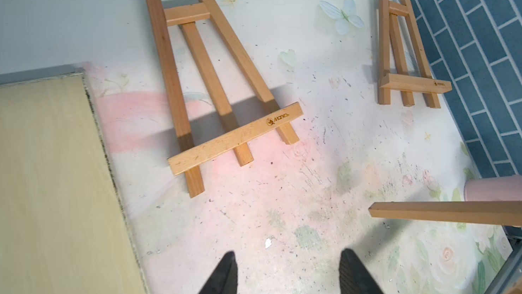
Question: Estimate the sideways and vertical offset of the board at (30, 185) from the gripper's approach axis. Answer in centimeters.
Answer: 26.4 cm to the left; 7.8 cm down

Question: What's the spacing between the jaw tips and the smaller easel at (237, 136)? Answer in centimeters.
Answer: 23.0 cm

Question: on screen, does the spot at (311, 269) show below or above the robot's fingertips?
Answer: below

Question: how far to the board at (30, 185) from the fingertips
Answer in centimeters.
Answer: 30.3 cm

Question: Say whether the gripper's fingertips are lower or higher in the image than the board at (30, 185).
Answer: lower

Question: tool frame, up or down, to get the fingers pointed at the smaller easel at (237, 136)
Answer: down

